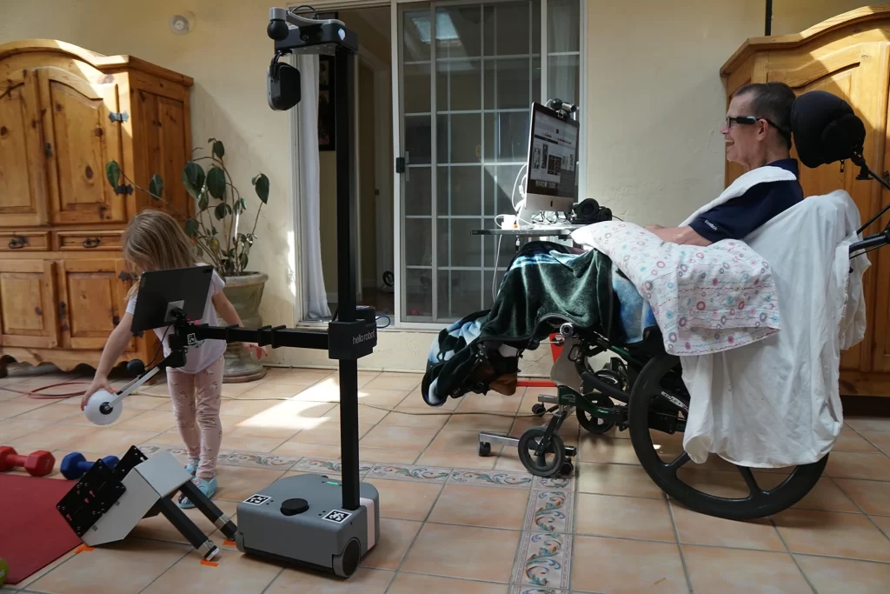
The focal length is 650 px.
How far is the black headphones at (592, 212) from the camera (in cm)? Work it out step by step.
Edge pixels: (571, 220), (612, 212)
Real size ≈ 18.7 cm
Apparent size = √((612 − 571)² + (220 − 212)²) = 42 px
Distance from the camera = focal length × real size ÷ apparent size = 650 × 18.7 ÷ 42 = 289.4 cm
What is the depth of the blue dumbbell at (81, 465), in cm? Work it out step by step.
Edge pixels: (60, 465), (117, 465)
Real size ≈ 19.1 cm
Apparent size = 117 − 60 = 57 px
Distance from the camera = focal length × real size ÷ apparent size = 650 × 19.1 ÷ 57 = 217.8 cm
